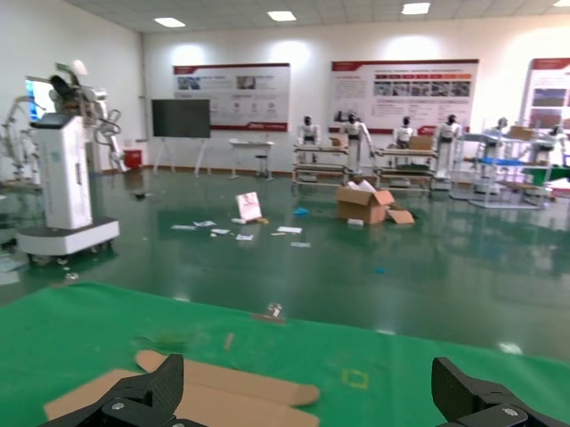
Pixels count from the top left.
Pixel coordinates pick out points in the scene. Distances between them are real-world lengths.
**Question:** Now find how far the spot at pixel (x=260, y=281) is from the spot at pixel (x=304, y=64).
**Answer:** Straight-line distance, the spot at pixel (x=304, y=64) to the spot at pixel (x=260, y=281): 5.42 meters.

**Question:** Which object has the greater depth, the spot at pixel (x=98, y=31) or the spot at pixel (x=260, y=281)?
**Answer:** Between the spot at pixel (x=260, y=281) and the spot at pixel (x=98, y=31), the one that lies farther from the camera is the spot at pixel (x=98, y=31).

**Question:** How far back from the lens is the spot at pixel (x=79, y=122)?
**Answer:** Measured from the camera, the spot at pixel (x=79, y=122) is 2.66 meters away.

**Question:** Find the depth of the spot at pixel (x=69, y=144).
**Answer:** The distance from the camera to the spot at pixel (x=69, y=144) is 2.60 meters.

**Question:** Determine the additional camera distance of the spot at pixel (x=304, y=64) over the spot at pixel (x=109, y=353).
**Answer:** The spot at pixel (x=304, y=64) sits deeper in the scene than the spot at pixel (x=109, y=353), by 6.27 meters.

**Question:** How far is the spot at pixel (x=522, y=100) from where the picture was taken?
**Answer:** The spot at pixel (x=522, y=100) sits 6.16 meters from the camera.

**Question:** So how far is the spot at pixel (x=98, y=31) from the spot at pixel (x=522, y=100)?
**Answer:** The spot at pixel (x=522, y=100) lies at a distance from the spot at pixel (x=98, y=31) of about 7.88 meters.

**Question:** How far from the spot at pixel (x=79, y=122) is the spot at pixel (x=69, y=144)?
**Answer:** Taking depth into account, the spot at pixel (x=69, y=144) and the spot at pixel (x=79, y=122) are 0.20 meters apart.

